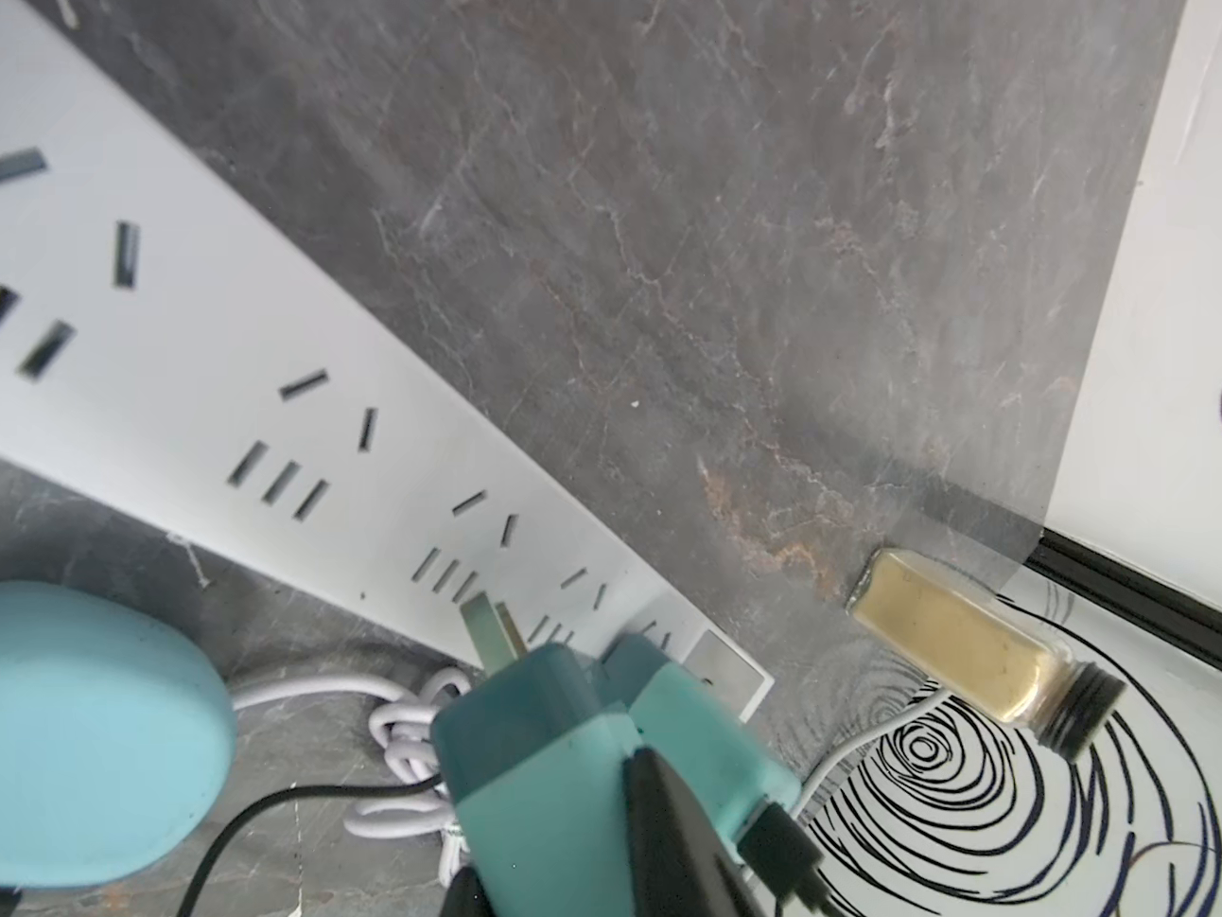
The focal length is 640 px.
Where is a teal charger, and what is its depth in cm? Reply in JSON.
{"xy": [35, 727], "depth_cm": 10.5}
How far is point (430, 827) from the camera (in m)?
0.193
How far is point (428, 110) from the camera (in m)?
0.112
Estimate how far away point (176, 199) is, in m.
0.093
